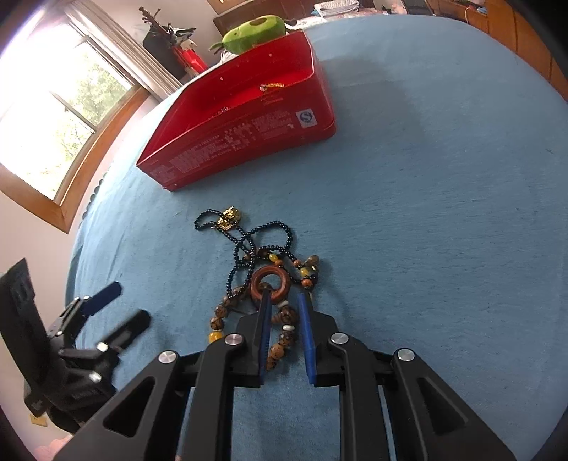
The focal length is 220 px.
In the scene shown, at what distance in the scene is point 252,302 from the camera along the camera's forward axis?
0.163 meters

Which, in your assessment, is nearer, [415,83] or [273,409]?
[273,409]

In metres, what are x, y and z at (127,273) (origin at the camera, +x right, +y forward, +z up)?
(-0.235, 0.265, -0.048)

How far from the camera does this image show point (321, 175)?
0.598 ft

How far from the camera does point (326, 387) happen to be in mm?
121

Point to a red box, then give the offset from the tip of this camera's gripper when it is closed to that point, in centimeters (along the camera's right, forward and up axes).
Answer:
(248,131), offset (-3.5, 6.1, 14.4)

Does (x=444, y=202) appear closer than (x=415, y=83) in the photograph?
Yes

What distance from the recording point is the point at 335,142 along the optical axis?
190 millimetres

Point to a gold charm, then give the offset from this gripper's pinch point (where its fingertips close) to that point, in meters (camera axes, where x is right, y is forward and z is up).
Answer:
(231, 215), offset (-0.049, 0.068, 0.061)

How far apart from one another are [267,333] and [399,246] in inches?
4.12

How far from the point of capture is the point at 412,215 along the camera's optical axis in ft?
0.451

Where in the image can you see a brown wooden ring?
(270, 282)

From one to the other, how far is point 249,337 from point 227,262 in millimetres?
116

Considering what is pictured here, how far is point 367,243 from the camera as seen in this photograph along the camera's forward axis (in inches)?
5.73

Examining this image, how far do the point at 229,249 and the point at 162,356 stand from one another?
0.136m

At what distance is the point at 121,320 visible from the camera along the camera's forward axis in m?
0.238

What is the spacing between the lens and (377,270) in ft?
0.447

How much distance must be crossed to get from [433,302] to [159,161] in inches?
11.96

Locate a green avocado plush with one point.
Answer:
[256,28]

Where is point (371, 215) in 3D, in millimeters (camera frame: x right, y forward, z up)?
(65, 151, 19)

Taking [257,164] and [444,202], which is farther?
[257,164]
